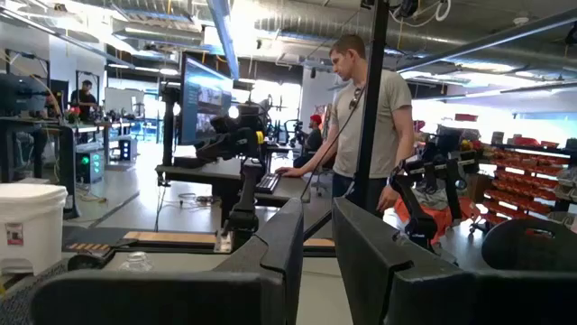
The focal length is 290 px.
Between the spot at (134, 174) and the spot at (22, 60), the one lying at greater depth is the spot at (134, 174).
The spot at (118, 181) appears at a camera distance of 4.6 m.
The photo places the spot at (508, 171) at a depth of 3.5 m.
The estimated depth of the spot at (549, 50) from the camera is 4.4 m.
